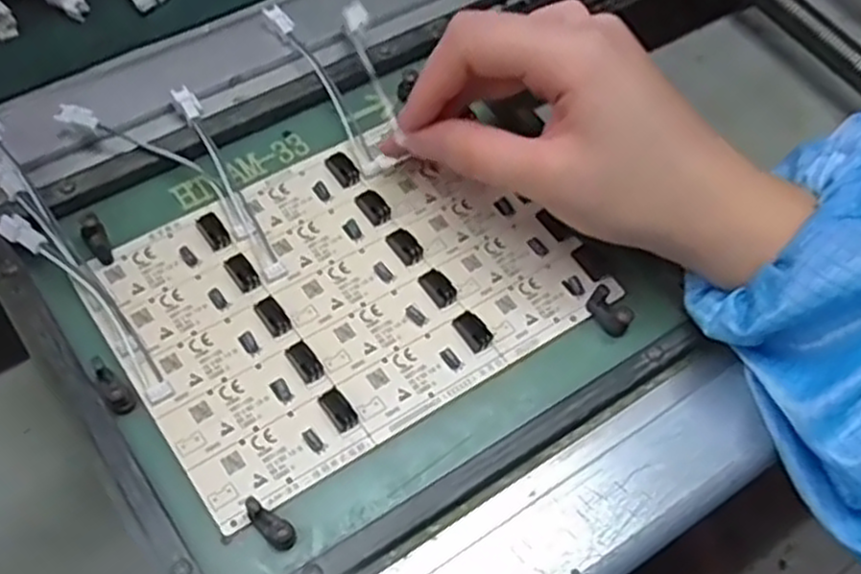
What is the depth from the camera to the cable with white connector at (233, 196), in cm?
32.1
